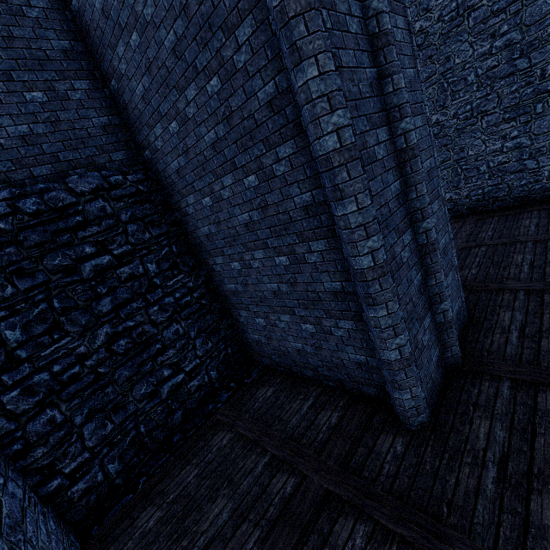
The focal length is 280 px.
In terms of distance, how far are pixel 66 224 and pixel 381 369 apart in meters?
6.41

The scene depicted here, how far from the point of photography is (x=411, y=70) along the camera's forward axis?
455cm

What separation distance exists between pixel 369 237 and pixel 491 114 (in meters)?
11.6

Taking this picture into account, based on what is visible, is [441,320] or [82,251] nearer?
[441,320]

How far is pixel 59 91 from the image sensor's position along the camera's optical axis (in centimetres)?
562

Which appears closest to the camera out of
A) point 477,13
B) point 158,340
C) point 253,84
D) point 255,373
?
point 253,84

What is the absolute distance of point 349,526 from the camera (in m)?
3.56

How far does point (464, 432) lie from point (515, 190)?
1144 cm

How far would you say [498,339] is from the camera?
5.44 m

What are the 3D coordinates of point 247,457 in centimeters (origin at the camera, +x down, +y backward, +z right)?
(336, -506, -50)

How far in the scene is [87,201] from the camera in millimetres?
5598

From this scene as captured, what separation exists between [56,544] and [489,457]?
621cm

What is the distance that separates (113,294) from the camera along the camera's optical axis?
570 cm

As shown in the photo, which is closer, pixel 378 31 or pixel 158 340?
pixel 378 31

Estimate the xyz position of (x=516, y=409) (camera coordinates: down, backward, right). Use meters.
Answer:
(2.01, -4.11, 3.62)

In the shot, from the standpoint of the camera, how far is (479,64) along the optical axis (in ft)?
33.3

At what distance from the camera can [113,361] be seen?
5.54m

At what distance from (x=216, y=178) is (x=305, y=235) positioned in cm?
213

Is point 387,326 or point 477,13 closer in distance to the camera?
point 387,326

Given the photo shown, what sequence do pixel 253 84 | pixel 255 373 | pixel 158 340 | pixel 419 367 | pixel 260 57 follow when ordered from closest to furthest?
pixel 260 57 → pixel 253 84 → pixel 419 367 → pixel 158 340 → pixel 255 373

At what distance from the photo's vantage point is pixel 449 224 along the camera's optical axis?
18.4 feet

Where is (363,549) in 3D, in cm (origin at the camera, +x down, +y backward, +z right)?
(330, -330, 107)

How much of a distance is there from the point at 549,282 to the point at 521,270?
94 centimetres
